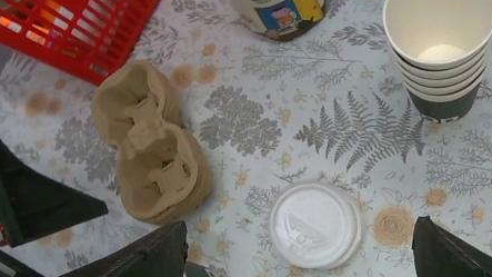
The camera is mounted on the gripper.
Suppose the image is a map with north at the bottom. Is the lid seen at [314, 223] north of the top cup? Yes
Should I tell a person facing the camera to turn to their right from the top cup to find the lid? Yes
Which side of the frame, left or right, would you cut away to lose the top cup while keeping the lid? Right
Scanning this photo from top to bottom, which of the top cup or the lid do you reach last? The lid
